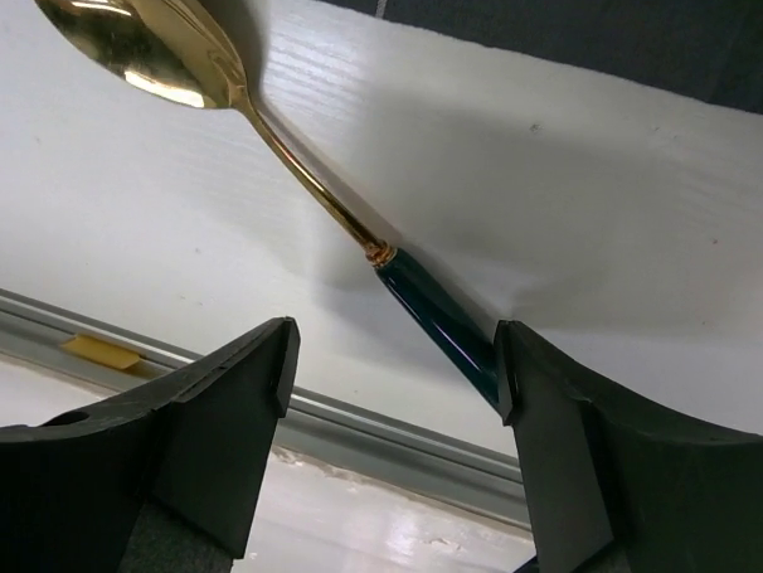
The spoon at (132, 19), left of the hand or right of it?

left

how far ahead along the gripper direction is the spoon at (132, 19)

about 0.031 m

